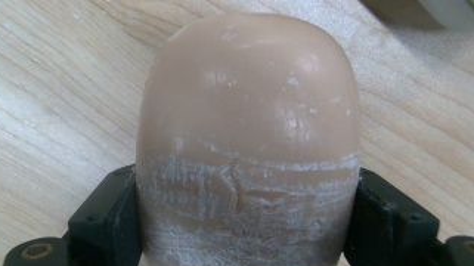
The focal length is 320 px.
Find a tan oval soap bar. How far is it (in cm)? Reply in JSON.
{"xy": [248, 138], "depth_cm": 6.7}
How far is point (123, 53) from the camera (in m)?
0.110
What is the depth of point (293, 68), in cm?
6.5
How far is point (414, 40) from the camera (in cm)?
11.1
